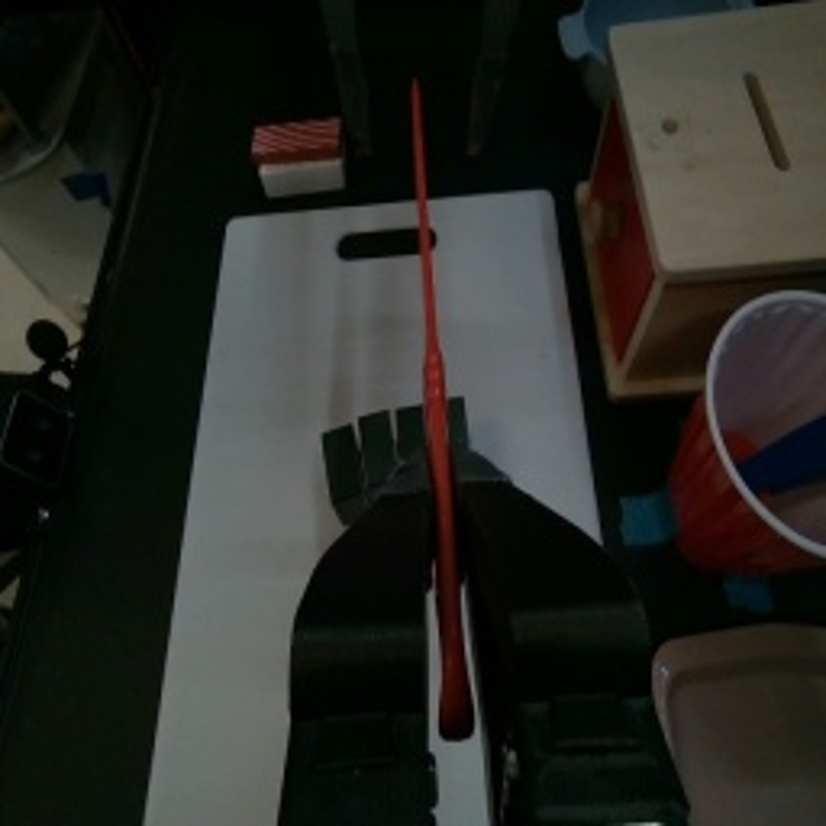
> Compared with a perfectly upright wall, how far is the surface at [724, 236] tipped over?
~86°.
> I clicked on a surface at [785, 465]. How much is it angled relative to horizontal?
~72°.
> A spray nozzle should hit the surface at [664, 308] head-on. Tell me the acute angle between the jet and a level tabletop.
~5°.
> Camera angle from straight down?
~29°.
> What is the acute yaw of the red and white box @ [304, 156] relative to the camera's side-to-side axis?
~1°.
